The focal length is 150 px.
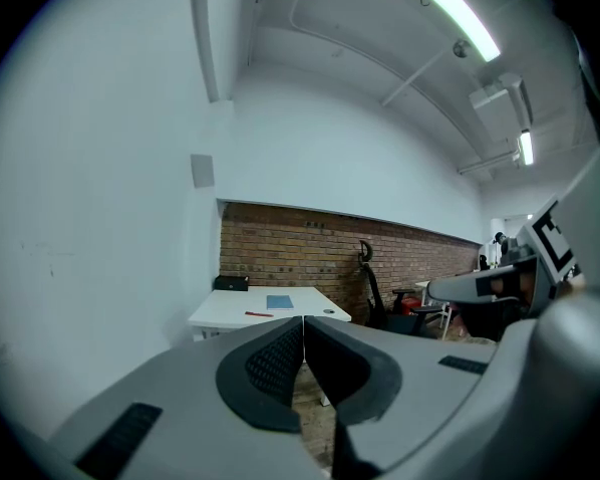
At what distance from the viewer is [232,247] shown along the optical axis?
1.151 meters

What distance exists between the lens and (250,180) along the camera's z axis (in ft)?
3.439

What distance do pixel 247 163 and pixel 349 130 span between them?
3.464ft

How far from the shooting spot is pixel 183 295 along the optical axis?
81.1 centimetres

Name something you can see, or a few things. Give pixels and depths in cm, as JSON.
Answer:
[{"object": "pen", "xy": [259, 314], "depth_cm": 68.8}, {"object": "desk", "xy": [229, 311], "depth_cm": 67.3}]

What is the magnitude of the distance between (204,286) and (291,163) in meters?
1.113

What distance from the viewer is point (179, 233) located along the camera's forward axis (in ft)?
2.535

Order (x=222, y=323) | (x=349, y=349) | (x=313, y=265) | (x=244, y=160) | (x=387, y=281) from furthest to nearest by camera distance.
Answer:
(x=387, y=281) > (x=313, y=265) > (x=244, y=160) > (x=222, y=323) > (x=349, y=349)

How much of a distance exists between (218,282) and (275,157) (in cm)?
103.1

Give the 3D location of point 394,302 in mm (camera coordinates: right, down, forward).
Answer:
(1056, 698, 1460)

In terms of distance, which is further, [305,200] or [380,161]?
[380,161]

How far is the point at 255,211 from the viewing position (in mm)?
1211

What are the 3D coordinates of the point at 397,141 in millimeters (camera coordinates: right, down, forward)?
(1195, -1216, 1483)

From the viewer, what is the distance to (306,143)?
1160mm

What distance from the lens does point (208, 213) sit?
0.931 meters

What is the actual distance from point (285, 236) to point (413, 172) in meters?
1.754

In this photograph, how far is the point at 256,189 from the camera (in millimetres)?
1064

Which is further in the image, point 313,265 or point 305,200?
point 313,265
